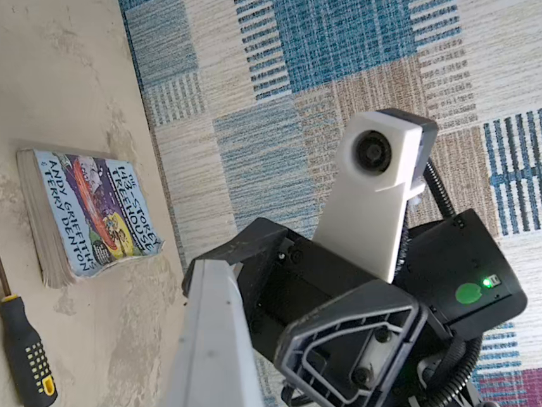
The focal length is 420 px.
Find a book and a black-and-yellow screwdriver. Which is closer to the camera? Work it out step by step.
Book: pixel (90, 220), depth ≈ 46.8 cm
Black-and-yellow screwdriver: pixel (23, 342), depth ≈ 35.6 cm
Depths: 35.6 < 46.8
Closer: black-and-yellow screwdriver
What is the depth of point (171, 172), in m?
0.78
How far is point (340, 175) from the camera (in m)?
0.23
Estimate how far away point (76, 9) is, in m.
0.58
